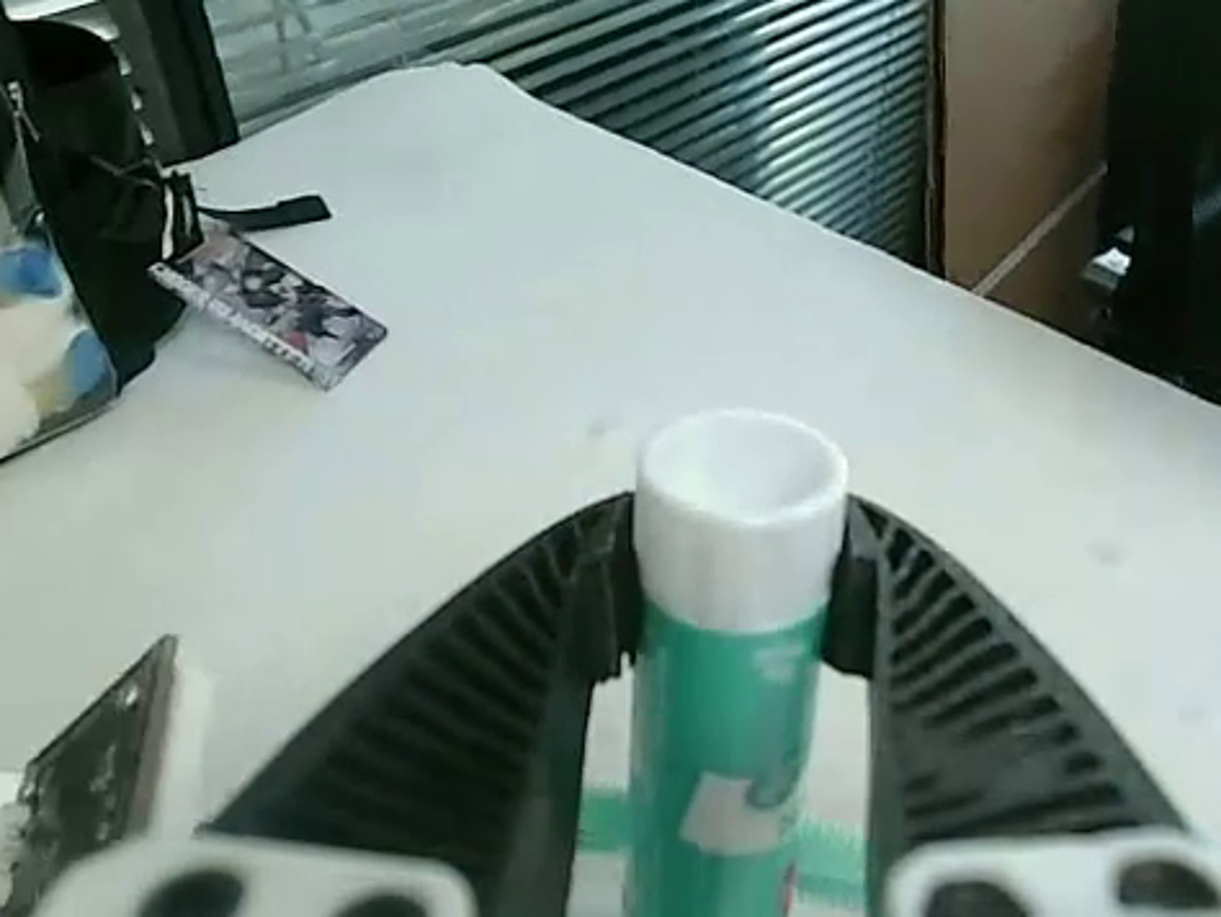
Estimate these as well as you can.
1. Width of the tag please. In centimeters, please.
3.9
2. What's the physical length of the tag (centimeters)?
9.7
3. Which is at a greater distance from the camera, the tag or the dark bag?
tag
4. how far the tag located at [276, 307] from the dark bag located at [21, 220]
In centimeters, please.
11.6
